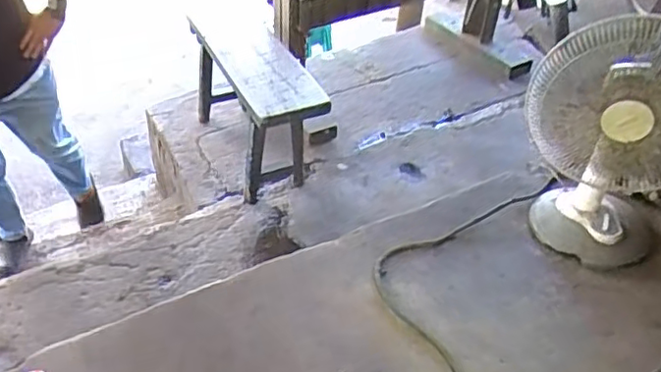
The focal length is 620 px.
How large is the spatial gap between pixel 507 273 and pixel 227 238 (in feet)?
2.888

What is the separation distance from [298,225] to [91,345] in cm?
87.3

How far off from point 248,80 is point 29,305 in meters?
0.997

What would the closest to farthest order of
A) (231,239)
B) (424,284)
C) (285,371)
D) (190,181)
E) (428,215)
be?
(285,371), (424,284), (428,215), (231,239), (190,181)

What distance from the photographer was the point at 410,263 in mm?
1696

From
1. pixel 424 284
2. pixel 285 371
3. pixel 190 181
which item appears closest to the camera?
pixel 285 371

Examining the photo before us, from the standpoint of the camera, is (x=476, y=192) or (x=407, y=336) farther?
(x=476, y=192)

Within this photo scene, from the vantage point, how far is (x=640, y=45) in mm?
1475

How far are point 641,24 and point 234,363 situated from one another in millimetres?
1167

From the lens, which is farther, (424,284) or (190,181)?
(190,181)

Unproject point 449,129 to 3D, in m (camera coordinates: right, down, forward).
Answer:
(0.466, -0.228, 2.603)

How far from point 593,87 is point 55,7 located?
1590 mm

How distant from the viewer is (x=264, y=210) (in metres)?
2.168

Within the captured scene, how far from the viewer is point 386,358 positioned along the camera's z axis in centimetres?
148.0

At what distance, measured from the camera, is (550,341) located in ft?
5.043

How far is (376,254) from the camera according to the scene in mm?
1702

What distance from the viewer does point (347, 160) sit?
242.8 centimetres

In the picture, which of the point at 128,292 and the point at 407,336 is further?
the point at 128,292

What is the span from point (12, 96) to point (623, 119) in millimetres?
1684

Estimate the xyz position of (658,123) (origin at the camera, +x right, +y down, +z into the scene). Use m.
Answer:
(0.719, -0.139, 1.511)

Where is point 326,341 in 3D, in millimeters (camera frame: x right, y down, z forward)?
(-13, 366, 1476)

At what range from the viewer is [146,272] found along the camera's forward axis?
6.330ft

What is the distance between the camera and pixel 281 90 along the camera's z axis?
1.946 m
